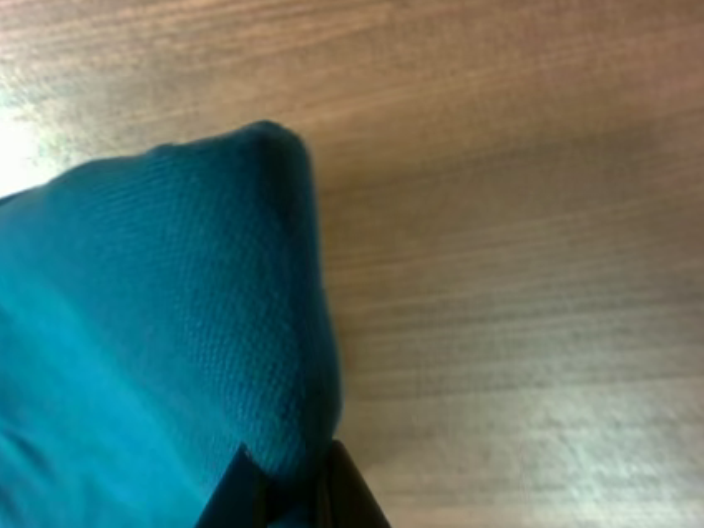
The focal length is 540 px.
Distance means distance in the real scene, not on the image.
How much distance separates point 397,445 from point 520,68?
14.7cm

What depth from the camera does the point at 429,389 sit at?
21.3 cm

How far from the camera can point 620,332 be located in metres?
0.20

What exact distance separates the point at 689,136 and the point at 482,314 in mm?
89

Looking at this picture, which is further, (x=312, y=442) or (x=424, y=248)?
(x=424, y=248)

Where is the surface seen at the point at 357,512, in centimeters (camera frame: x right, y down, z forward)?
(0.1, 3.1, 6.6)

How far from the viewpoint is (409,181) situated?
0.639ft

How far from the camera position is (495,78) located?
18.6 cm

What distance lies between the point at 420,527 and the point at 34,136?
0.727ft

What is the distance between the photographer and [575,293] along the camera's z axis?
202 millimetres

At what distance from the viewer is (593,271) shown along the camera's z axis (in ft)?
0.66

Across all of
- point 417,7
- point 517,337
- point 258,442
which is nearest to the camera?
point 258,442

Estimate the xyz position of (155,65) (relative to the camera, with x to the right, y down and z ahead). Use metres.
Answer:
(-0.071, -0.072, 0.189)

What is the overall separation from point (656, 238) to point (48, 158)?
8.83 inches

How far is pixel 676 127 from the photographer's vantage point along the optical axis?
0.19 meters

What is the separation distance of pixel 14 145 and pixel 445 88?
16.3 cm

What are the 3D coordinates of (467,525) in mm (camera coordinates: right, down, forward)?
(47, 108, 226)

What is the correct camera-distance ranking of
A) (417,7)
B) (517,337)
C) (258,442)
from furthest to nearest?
1. (517,337)
2. (417,7)
3. (258,442)

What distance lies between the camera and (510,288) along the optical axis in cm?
20.2

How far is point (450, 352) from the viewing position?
8.23 inches

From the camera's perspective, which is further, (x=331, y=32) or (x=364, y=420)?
(x=364, y=420)

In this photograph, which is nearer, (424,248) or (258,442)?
(258,442)

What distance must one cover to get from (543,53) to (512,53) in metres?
0.01
